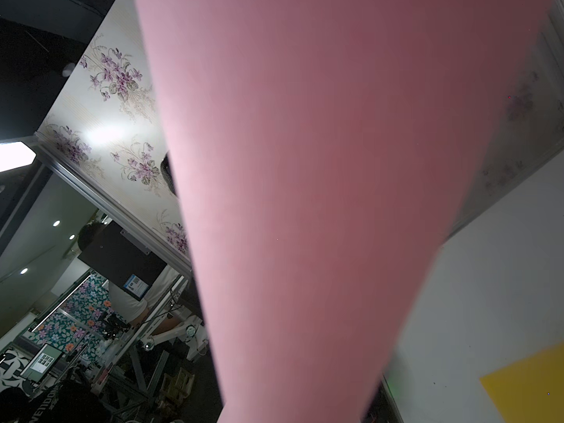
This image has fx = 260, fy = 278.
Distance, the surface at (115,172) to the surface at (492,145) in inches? 39.6 inches
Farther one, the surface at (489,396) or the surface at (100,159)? The surface at (100,159)
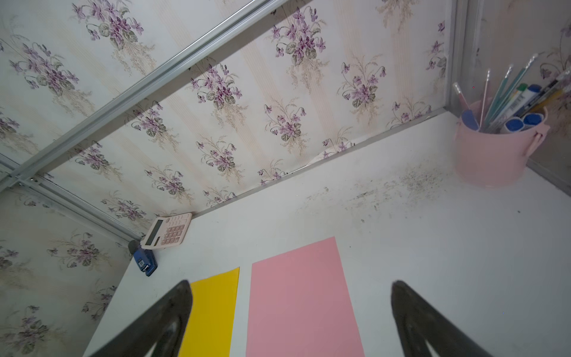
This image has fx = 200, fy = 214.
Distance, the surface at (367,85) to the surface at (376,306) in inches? 19.4 inches
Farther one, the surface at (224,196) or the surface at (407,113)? The surface at (224,196)
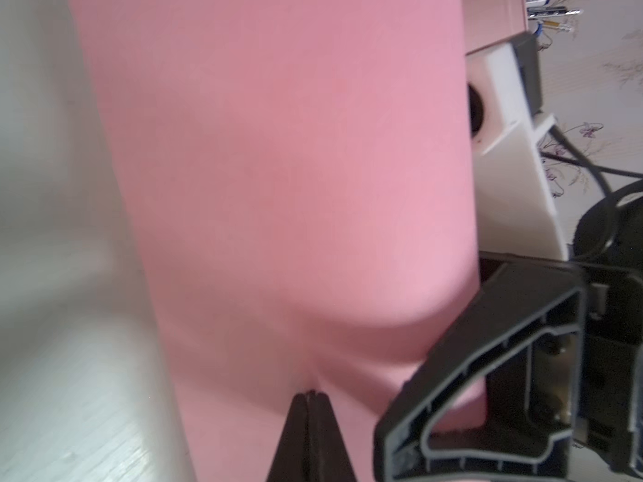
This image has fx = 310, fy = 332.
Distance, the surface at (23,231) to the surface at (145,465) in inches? 3.7 inches
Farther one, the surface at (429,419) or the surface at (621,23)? The surface at (621,23)
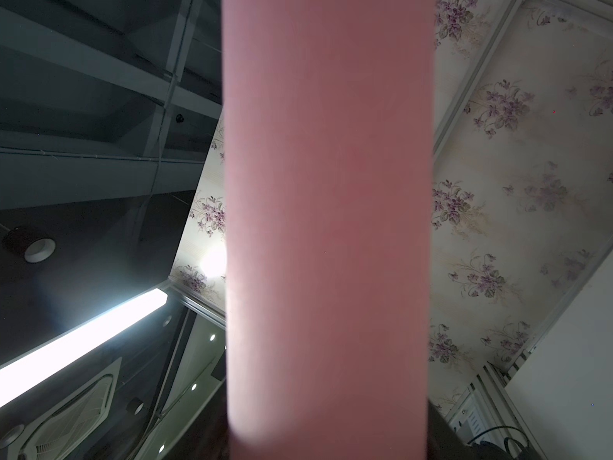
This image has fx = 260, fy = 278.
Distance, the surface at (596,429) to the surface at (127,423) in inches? 195.3 inches
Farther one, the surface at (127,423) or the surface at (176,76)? The surface at (127,423)
